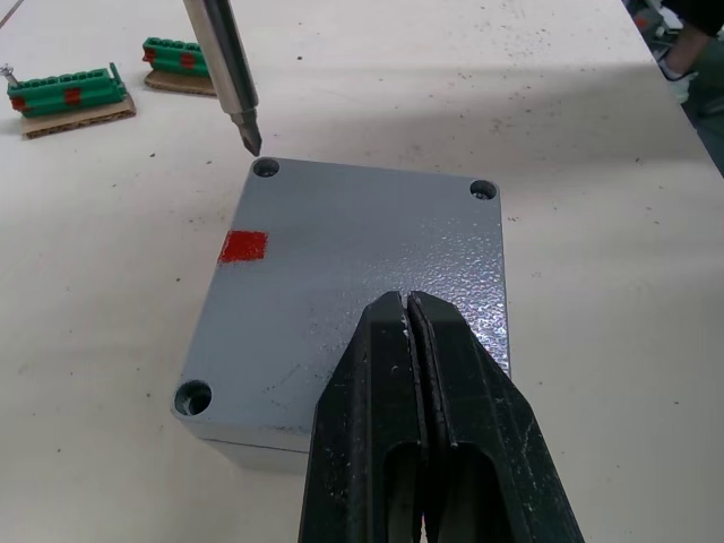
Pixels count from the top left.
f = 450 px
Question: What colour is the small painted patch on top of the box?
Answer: Bright red

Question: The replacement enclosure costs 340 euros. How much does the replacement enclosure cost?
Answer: The replacement enclosure costs 340 euros.

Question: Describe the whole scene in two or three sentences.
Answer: A square enclosure with recessed holes at its corners sits on a pale, speckled work surface, with black gripper fingers in front of it. A pointed metal tool tip hovers close to one of the corner holes. Two green connector-like pieces on bits of cardboard lie in the upper left.

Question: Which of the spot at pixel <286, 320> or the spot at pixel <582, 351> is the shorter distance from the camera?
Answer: spot at pixel <286, 320>

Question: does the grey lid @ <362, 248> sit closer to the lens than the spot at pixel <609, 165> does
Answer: Yep

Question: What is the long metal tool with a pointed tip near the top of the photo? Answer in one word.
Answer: Screwdriver

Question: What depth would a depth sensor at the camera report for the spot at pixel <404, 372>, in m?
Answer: 0.068

